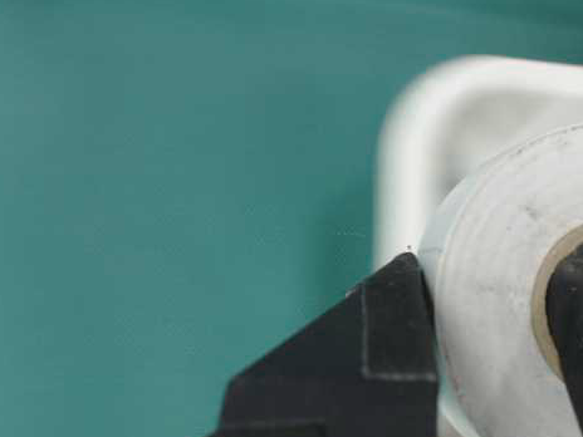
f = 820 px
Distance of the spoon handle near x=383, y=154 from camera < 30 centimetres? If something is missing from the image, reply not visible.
not visible
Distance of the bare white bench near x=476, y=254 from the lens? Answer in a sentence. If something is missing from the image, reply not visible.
not visible
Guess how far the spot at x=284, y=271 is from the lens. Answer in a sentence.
It's about 24.6 centimetres away.
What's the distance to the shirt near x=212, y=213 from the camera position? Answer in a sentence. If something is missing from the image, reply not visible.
not visible
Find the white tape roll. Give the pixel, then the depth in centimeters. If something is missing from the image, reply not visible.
x=514, y=298, 13.9 centimetres
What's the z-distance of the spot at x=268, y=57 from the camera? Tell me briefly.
26.0 centimetres, roughly.
